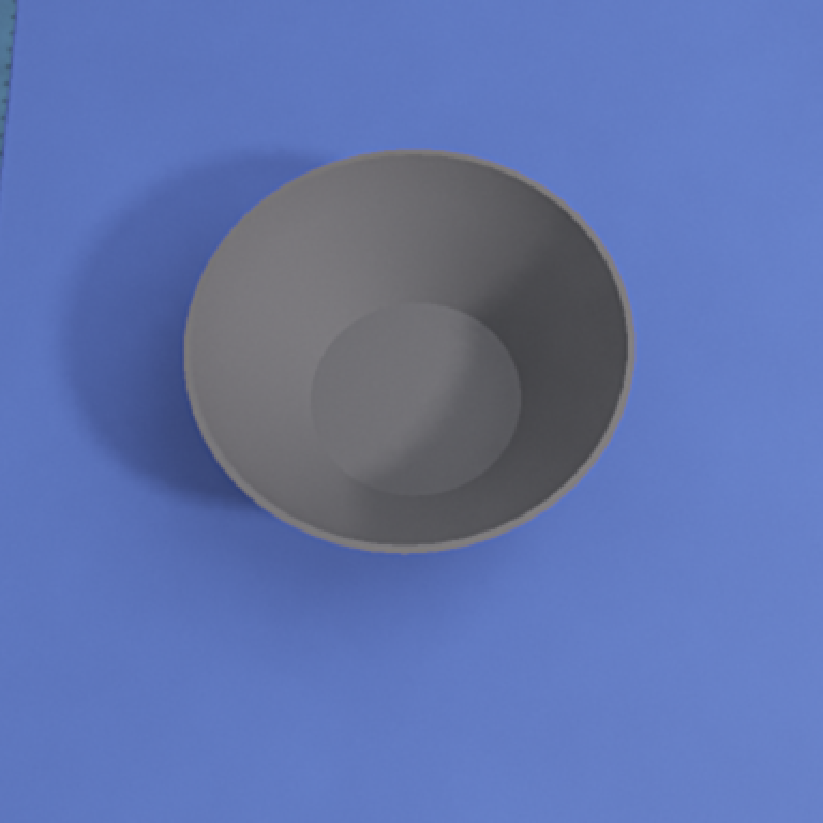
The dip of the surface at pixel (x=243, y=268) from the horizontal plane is 62°.
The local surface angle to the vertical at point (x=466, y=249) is 36°.
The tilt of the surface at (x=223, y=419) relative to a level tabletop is 62°.
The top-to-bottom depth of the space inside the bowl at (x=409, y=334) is 5.7cm.
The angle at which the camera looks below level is 67°.
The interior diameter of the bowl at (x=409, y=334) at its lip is 16.4cm.
